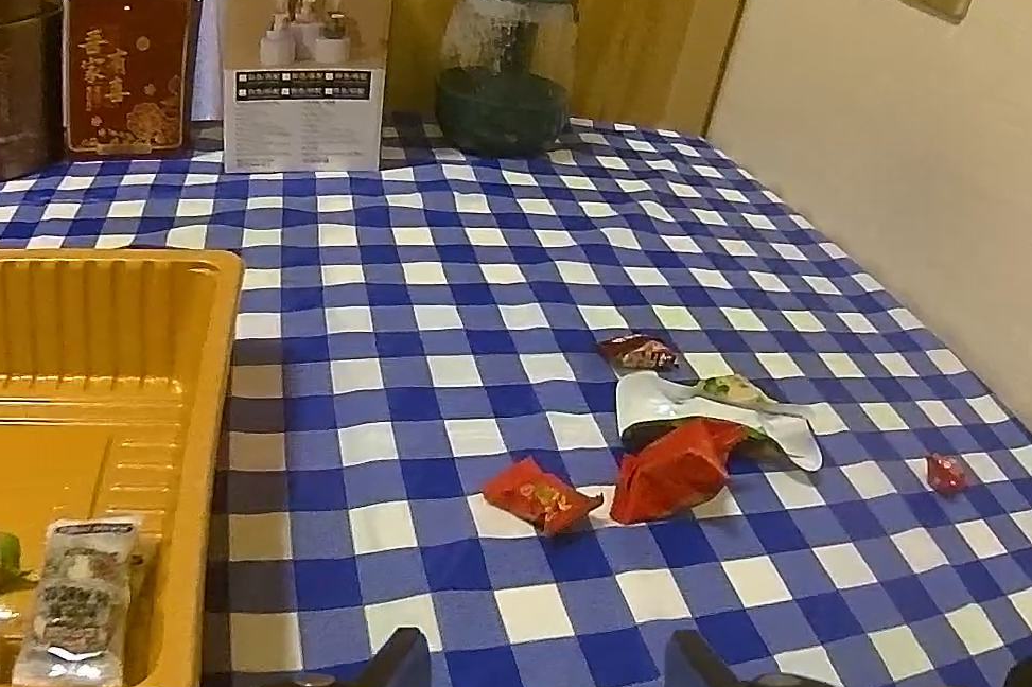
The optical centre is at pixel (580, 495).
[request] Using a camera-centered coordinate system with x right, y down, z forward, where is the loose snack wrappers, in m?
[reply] (0.062, -0.005, 0.370)
